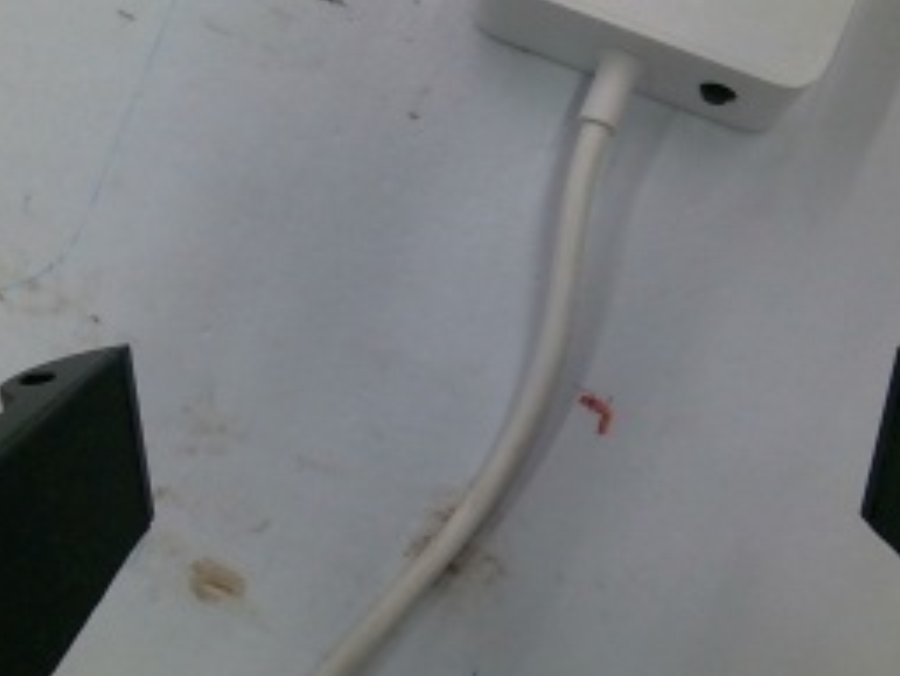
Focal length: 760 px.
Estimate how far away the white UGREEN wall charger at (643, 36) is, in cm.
18.2
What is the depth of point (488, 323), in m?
0.203
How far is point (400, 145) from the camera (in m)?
0.207
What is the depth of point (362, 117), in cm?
20.8
